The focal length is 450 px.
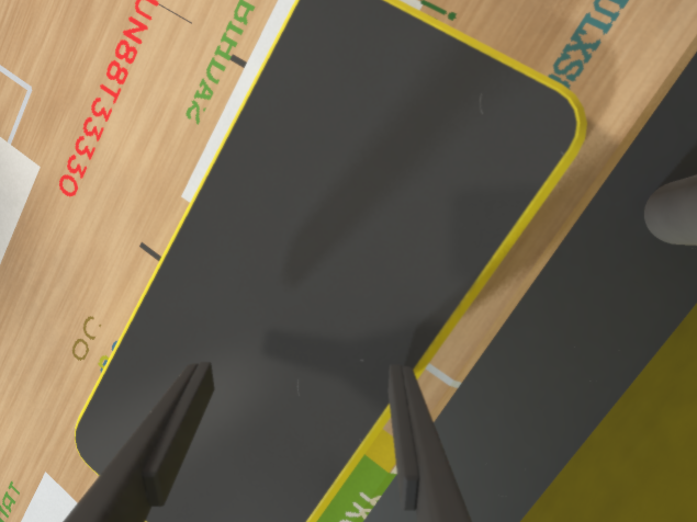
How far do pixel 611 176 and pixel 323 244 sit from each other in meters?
0.692

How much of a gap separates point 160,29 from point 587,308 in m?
0.705

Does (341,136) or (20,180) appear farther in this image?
(20,180)

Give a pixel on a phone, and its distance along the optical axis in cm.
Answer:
(330, 251), 10.0 cm

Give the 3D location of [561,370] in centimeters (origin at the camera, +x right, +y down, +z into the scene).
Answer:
(32.8, 16.8, 69.3)

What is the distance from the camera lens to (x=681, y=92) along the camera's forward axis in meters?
0.627

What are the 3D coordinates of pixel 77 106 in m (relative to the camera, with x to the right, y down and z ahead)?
(-0.078, -0.045, 0.130)

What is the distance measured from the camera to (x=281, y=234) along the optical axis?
0.104m

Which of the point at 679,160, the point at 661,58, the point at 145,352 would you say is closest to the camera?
the point at 661,58

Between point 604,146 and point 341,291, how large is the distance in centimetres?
6.2

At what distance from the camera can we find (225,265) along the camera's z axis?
109 millimetres

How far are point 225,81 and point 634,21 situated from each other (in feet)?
0.301

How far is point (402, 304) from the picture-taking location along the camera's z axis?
0.096m

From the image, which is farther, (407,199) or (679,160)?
(679,160)

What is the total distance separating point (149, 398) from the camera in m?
0.118

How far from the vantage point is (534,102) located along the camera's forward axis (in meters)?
0.086

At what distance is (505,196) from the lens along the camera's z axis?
3.50 inches

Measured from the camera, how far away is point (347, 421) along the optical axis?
101mm
